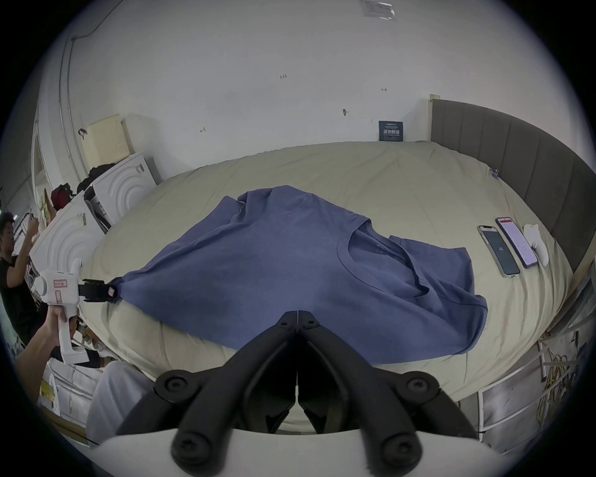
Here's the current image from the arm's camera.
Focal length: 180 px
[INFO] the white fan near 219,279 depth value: Can't see any white fan.
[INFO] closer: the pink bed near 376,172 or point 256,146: Pink bed not visible.
